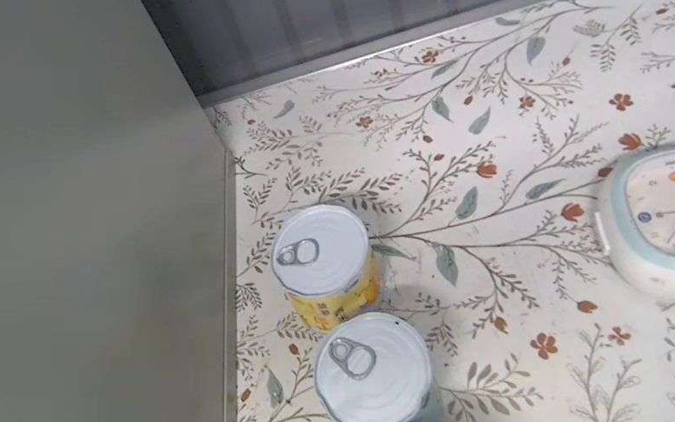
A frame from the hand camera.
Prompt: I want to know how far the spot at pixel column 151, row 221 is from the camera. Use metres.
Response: Roughly 0.374 m.

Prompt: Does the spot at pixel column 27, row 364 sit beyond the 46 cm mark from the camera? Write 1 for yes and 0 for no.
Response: 0

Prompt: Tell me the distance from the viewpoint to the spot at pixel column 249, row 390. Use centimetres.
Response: It's 44.8 cm away.

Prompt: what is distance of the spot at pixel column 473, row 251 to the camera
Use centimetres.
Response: Approximately 46.7 cm.

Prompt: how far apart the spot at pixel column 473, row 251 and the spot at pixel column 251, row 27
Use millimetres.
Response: 340 mm or so.

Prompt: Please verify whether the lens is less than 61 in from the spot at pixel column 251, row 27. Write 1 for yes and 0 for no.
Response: 1

